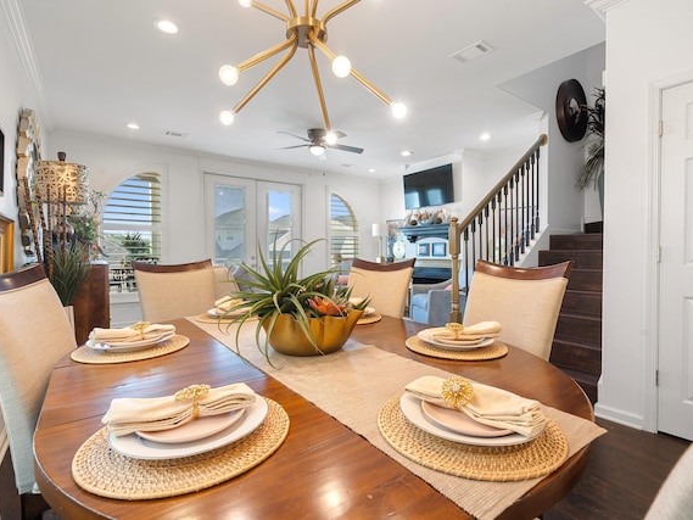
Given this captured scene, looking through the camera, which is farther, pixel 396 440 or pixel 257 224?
pixel 257 224

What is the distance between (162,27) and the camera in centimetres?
250

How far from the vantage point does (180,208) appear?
548cm

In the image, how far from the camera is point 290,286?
1173 mm

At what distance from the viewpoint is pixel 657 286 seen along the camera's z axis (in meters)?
2.03

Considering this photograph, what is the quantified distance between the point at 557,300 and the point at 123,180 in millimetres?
5475

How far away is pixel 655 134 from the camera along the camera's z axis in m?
2.02

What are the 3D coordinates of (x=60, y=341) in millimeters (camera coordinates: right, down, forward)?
(-989, 283, 1286)

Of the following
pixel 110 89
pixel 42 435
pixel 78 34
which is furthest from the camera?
pixel 110 89

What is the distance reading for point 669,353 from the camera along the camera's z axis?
6.57 feet

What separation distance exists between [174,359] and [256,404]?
554mm

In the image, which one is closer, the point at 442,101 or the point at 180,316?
the point at 180,316

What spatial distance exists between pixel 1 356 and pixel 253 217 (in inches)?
213

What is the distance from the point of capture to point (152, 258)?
531cm

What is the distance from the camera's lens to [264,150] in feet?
18.2

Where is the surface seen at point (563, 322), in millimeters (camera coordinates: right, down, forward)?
(1759, 504, 2893)

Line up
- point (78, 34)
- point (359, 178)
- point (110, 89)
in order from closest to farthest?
point (78, 34)
point (110, 89)
point (359, 178)

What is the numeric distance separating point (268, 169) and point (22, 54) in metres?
3.77

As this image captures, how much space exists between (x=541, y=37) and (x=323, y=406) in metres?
3.02

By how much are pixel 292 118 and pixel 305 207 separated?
2.59 meters

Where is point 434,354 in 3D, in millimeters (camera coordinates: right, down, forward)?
(278, 300, 1140)

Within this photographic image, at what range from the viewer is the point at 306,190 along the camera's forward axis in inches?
268

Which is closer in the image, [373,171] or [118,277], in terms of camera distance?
[118,277]
